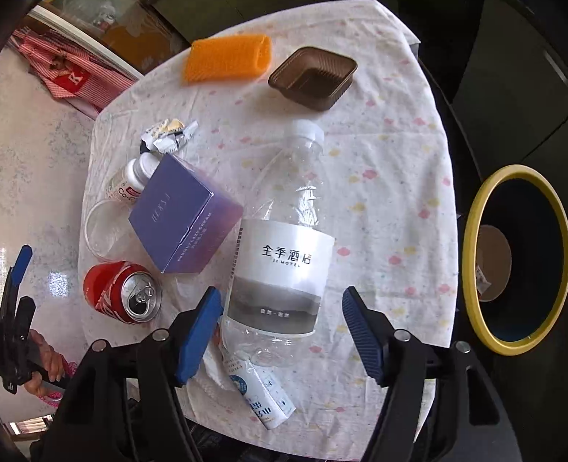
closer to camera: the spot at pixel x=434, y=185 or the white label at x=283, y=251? The white label at x=283, y=251, I think.
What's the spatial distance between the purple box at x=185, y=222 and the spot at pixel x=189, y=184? About 1 in apart.
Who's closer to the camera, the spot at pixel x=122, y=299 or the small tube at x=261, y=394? Closer: the small tube at x=261, y=394
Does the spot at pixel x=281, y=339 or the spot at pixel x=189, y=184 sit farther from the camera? I'd go with the spot at pixel x=189, y=184.
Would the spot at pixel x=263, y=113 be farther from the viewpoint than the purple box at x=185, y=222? yes
